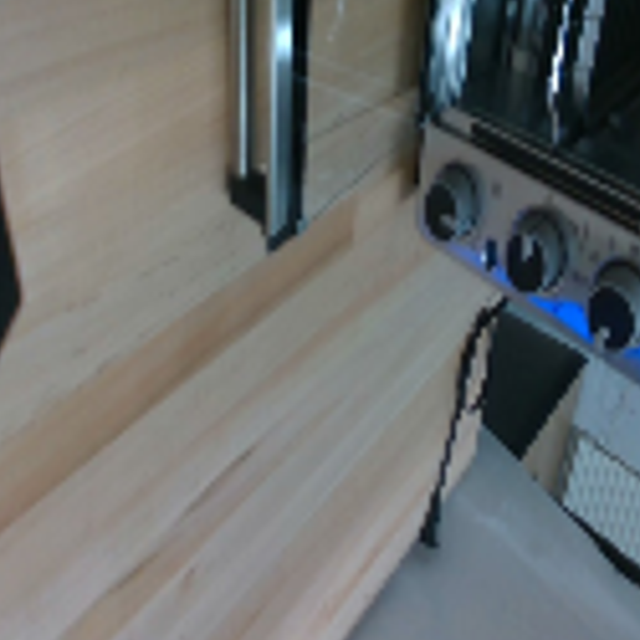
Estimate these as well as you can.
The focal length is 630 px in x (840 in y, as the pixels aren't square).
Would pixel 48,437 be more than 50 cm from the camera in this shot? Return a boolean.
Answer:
False
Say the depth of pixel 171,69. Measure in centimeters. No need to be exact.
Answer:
31 cm.
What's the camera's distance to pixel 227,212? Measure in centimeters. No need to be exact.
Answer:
37 cm.
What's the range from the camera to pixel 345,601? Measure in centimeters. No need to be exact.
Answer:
68 cm.
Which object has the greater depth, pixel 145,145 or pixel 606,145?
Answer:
Pixel 606,145.
